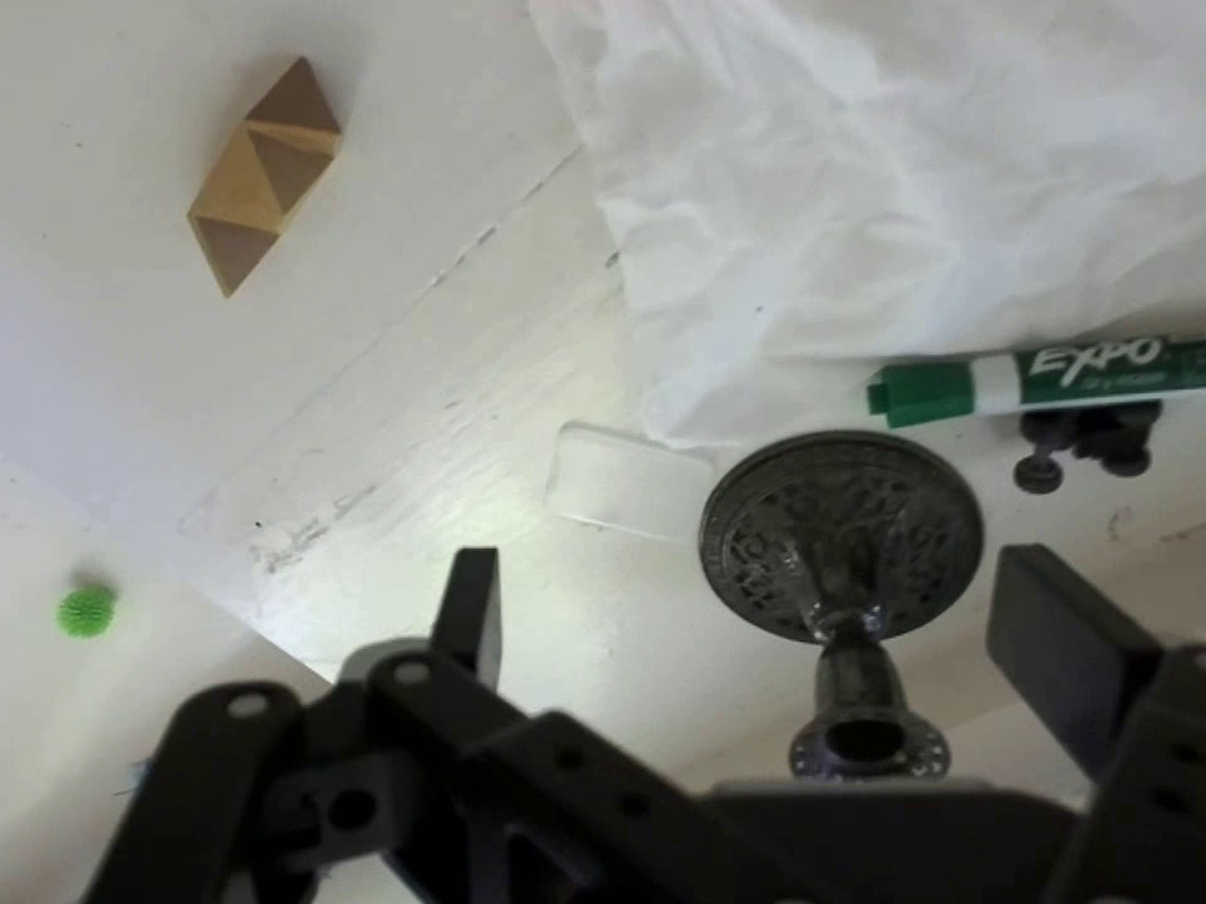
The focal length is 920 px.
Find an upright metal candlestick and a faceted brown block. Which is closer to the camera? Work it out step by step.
Upright metal candlestick: at (843, 595), depth ≈ 28.7 cm
Faceted brown block: at (265, 177), depth ≈ 24.7 cm
Depths: 24.7 < 28.7
Closer: faceted brown block
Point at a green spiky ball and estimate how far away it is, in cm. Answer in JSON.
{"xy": [86, 610], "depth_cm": 76.8}
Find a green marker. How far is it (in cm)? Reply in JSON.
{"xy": [1101, 372], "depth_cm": 25.1}
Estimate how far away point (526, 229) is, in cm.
26.5
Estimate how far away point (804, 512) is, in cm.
30.2
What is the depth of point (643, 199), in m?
0.246
